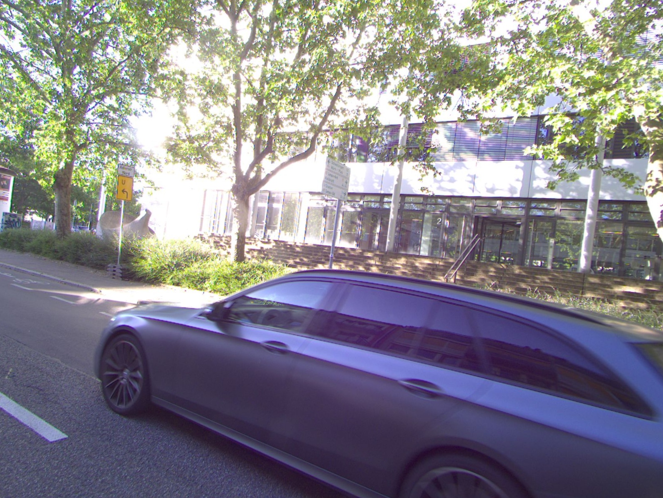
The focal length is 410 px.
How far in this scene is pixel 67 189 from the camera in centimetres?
1699

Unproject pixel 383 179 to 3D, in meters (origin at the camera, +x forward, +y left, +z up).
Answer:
(23.18, -2.92, 3.73)

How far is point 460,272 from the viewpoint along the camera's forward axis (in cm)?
1564

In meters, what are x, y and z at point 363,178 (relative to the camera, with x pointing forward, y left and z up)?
(23.80, -1.84, 3.89)

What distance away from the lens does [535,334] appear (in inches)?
86.8

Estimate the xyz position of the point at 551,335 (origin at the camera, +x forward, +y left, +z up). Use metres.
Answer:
(2.24, -1.19, -0.45)

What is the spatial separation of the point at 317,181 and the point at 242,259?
46.9ft

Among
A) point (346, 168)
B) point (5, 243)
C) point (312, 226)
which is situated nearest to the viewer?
point (346, 168)

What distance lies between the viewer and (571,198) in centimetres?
1843

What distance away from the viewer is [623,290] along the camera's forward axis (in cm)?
1320

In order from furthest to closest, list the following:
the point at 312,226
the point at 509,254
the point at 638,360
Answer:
the point at 509,254 > the point at 312,226 > the point at 638,360

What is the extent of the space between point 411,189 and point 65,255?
639 inches

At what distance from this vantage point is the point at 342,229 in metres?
29.2

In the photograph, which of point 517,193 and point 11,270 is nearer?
point 11,270

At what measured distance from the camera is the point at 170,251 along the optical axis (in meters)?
12.6

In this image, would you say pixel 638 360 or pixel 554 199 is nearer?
pixel 638 360

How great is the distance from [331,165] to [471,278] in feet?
28.1

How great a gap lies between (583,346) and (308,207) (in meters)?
24.1

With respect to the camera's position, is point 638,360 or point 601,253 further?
point 601,253

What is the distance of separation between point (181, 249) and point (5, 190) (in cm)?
1910

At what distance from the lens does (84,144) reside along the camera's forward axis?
17730 millimetres

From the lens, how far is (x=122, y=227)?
1678 centimetres

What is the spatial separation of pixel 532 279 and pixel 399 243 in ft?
28.7
